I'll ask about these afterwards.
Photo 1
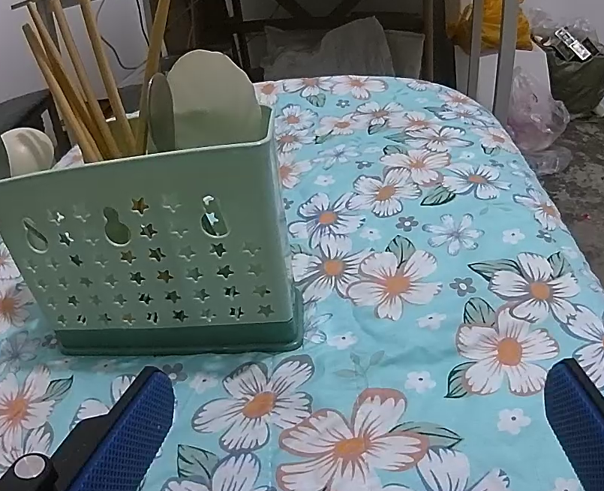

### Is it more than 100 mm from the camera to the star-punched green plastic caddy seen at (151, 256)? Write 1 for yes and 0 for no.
1

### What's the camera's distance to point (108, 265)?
~261 mm

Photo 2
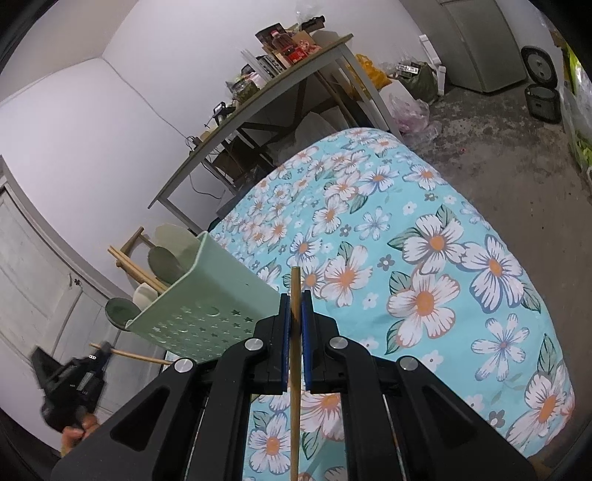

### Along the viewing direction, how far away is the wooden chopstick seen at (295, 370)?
~108 mm

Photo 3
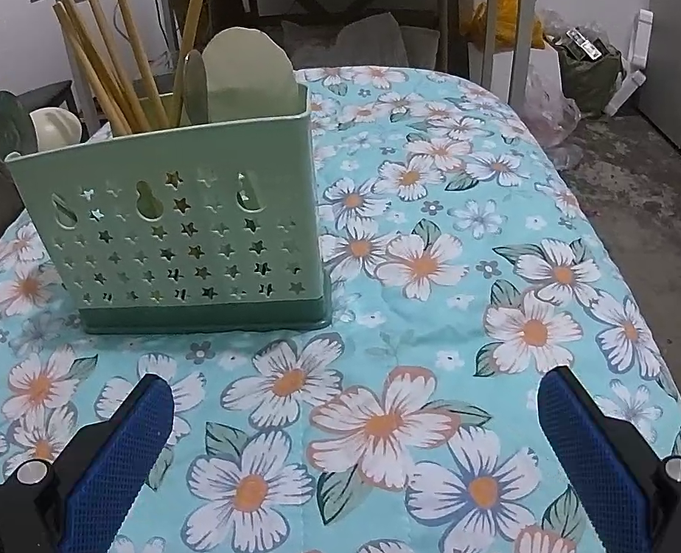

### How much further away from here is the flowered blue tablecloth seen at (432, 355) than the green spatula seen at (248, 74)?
~39 mm

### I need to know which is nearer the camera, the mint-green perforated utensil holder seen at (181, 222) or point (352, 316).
The mint-green perforated utensil holder seen at (181, 222)

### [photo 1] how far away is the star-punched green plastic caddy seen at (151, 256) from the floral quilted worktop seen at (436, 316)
~185 mm

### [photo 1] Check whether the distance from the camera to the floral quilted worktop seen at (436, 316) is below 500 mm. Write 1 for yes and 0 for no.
1

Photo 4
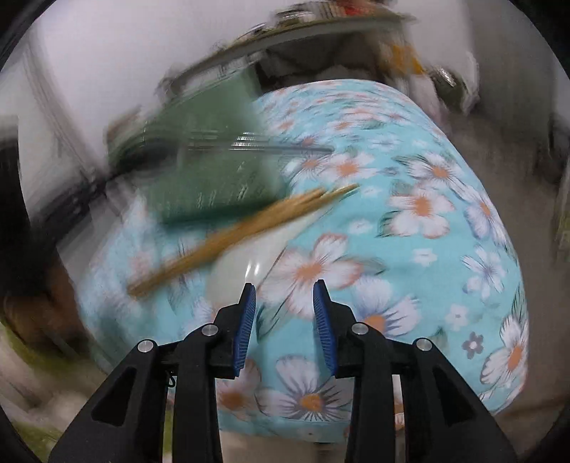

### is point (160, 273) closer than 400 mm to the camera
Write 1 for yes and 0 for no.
1

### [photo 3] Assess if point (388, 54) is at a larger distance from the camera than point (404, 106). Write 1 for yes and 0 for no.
1

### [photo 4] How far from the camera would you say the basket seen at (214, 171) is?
~198 mm

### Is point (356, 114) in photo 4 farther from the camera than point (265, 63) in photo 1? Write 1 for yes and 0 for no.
0

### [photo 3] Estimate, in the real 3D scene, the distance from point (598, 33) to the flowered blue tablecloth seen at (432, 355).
~2063 mm

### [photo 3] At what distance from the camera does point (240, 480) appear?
~214 mm

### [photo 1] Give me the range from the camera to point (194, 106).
~252 mm

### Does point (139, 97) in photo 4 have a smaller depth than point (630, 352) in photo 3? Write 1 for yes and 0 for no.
0

